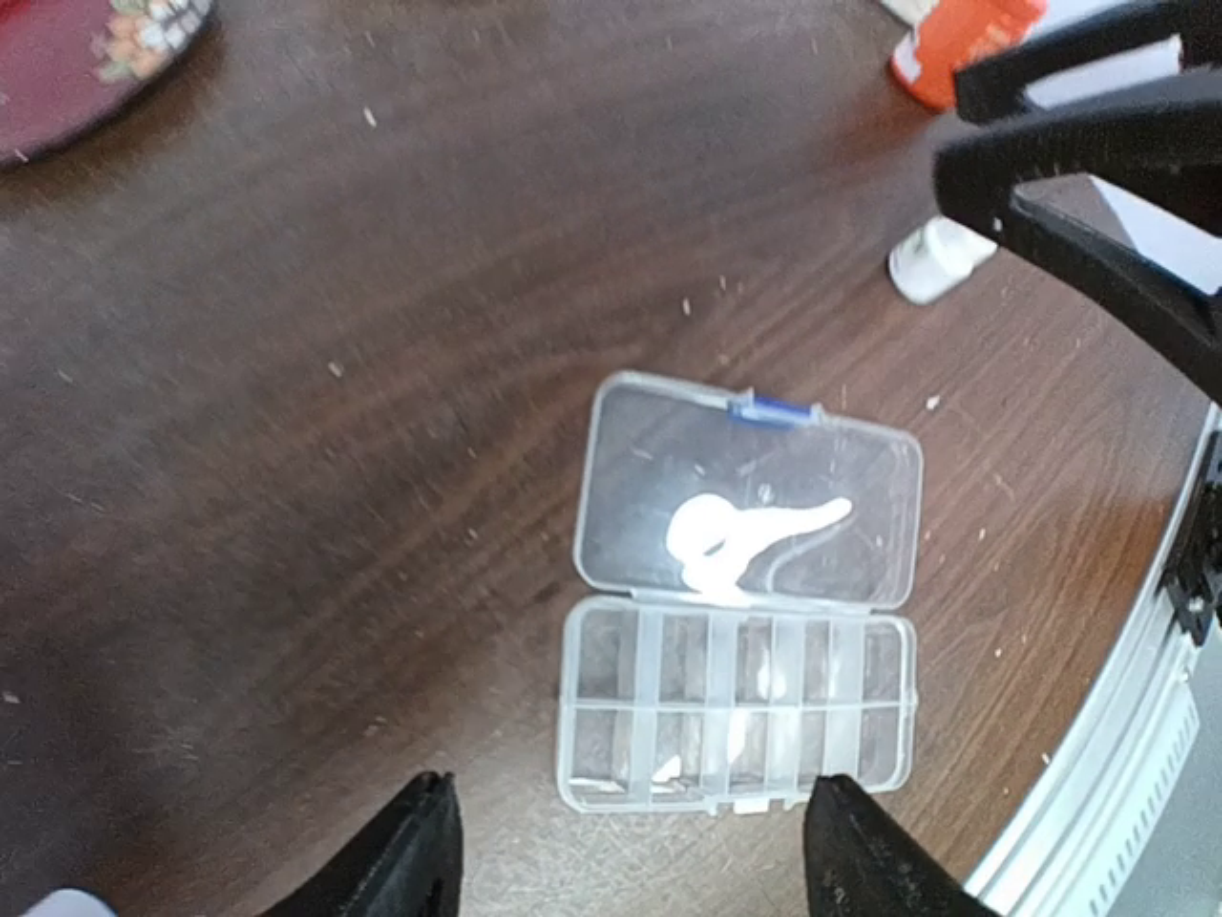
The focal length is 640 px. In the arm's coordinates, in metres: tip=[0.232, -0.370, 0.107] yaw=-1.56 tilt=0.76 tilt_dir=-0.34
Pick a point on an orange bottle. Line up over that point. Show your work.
Orange bottle: at (961, 33)
Where the gripper would land: (532, 736)
Gap right in the picture ≈ 0.215 m
Gap up in the picture ≈ 0.360 m
Picture right, in the arm's axes = (cos(yaw), sin(yaw)) = (cos(-1.56), sin(-1.56)) = (0.011, -1.000)
Picture up, in the arm's axes = (-sin(yaw), cos(yaw)) = (1.000, 0.011)
Move = gap right × picture right + gap up × picture up = 0.215 × (0.011, -1.000) + 0.360 × (1.000, 0.011) = (0.362, -0.211) m
Target = tip + move = (0.232, -0.370) + (0.362, -0.211) = (0.594, -0.581) m
Distance to move = √(0.362² + (-0.211)²) = 0.419 m
Lined up before moving (within 0.02 m)? 0.419 ≥ 0.02, so no
